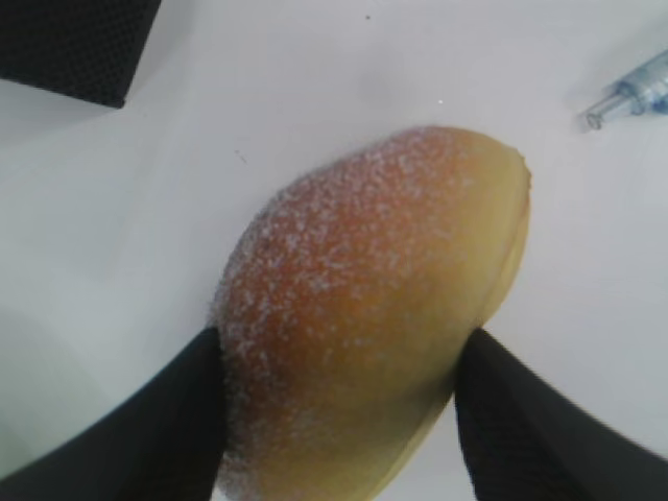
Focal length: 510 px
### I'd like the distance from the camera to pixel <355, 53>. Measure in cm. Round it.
14 centimetres

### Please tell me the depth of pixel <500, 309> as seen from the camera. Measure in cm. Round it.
15 centimetres

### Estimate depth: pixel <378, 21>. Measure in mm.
141 millimetres

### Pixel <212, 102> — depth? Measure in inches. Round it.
6 inches

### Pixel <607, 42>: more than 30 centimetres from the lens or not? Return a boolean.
false

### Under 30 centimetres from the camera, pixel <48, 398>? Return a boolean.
true

